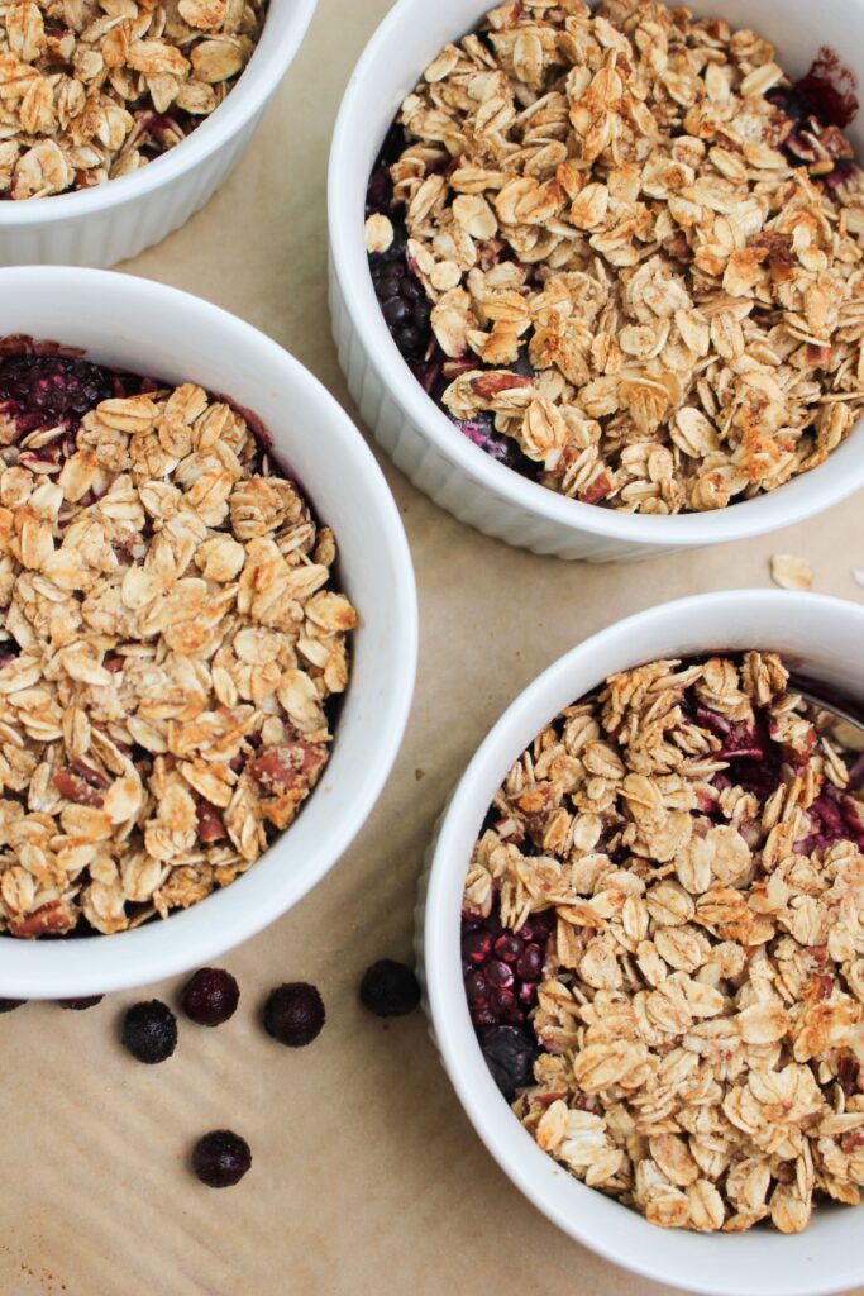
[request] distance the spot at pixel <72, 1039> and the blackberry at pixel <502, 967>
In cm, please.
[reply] Roughly 8.4 cm in a straight line.
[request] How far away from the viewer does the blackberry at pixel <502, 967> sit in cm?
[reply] 36.2 cm.
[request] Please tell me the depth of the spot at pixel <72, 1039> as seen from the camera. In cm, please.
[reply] 38.8 cm from the camera.
